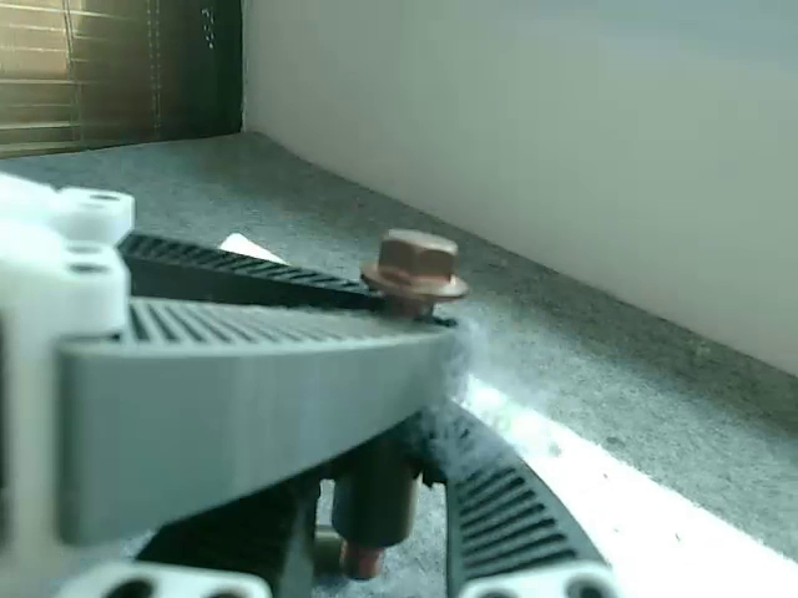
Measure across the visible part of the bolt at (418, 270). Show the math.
Physical size ~ 1.7 cm
Opposite edges: (385, 236), (446, 300)
Size in pixels = sqrt((446 - 385)**2 + (300 - 236)**2) = 88 px
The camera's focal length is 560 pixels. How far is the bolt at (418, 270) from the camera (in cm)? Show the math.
Depth = focal length * physical size / size in pixels = 560 * 1.7 / 88 = 10.8 cm
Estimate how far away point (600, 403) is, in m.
0.355
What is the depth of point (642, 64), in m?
0.419
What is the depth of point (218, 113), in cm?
73.3
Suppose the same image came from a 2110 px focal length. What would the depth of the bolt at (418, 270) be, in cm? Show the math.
Depth = focal length * physical size / size in pixels = 2110 * 1.7 / 88 = 40.8 cm
